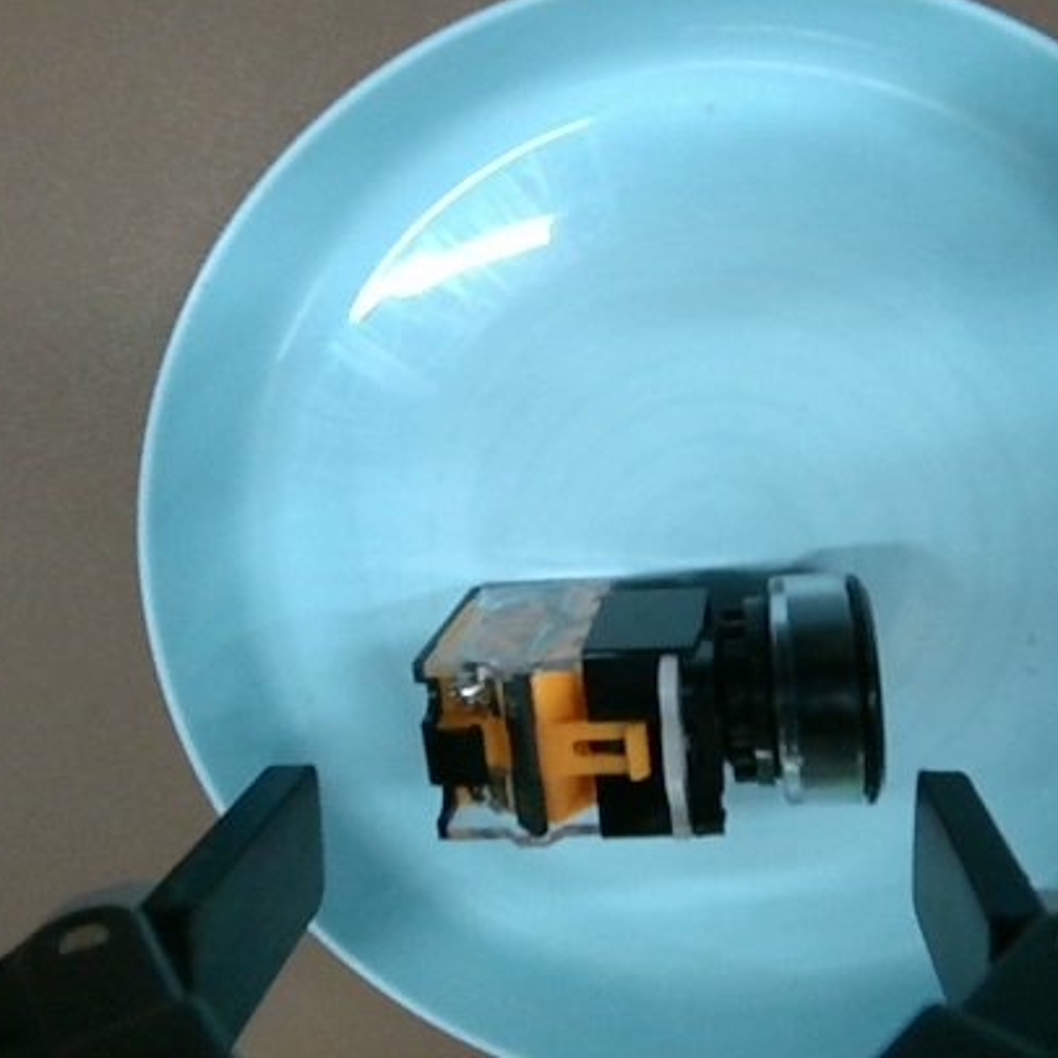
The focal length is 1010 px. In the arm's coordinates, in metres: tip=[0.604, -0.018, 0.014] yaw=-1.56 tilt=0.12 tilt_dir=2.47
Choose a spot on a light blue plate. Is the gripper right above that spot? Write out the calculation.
Light blue plate: pixel (754, 274)
Going straight down, the gripper lands at: (629, 776)
Error right in the picture ~ 0.023 m
Error up in the picture ~ 0.089 m
Picture right, in the arm's axes = (cos(yaw), sin(yaw)) = (cos(-1.56), sin(-1.56)) = (0.011, -1.000)
Picture up, in the arm's axes = (-sin(yaw), cos(yaw)) = (1.000, 0.011)
Move = error right * picture right + error up * picture up = 0.023 * (0.011, -1.000) + 0.089 * (1.000, 0.011) = (0.089, -0.022) m
Goal = tip + move = (0.604, -0.018) + (0.089, -0.022) = (0.693, -0.040) m
Distance to move = sqrt(0.089**2 + (-0.022)**2) = 0.092 m
Lined up (within 0.02 m)? 0.092 >= 0.02, so no
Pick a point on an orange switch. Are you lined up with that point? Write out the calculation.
Orange switch: pixel (650, 723)
Going straight down, the gripper lands at: (629, 776)
Error right in the picture ~ 0.008 m
Error up in the picture ~ 0.027 m
Picture right, in the arm's axes = (cos(yaw), sin(yaw)) = (cos(-1.56), sin(-1.56)) = (0.011, -1.000)
Picture up, in the arm's axes = (-sin(yaw), cos(yaw)) = (1.000, 0.011)
Move = error right * picture right + error up * picture up = 0.008 * (0.011, -1.000) + 0.027 * (1.000, 0.011) = (0.027, -0.008) m
Goal = tip + move = (0.604, -0.018) + (0.027, -0.008) = (0.631, -0.026) m
Distance to move = sqrt(0.027**2 + (-0.008)**2) = 0.028 m
Lined up (within 0.02 m)? 0.028 >= 0.02, so no
